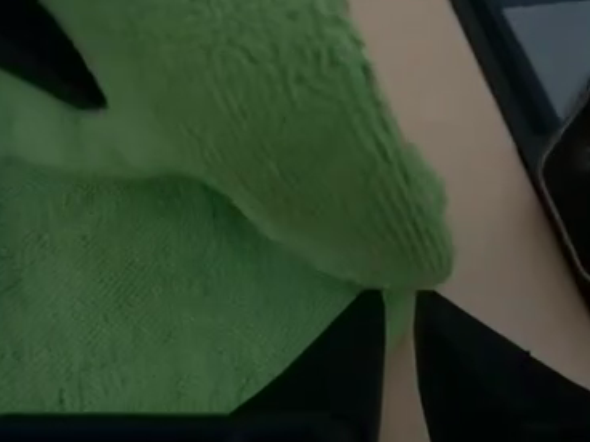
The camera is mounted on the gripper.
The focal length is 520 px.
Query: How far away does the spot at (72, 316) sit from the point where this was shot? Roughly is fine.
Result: Estimated at 16 centimeters.
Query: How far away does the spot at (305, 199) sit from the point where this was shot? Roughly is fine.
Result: 12 centimeters or so.
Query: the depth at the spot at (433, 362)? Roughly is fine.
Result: Around 9 centimeters.
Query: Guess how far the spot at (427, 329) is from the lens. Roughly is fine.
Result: About 9 centimeters from the camera.
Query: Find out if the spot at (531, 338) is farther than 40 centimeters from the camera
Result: No.
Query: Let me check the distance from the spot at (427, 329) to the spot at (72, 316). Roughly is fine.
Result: approx 11 centimeters
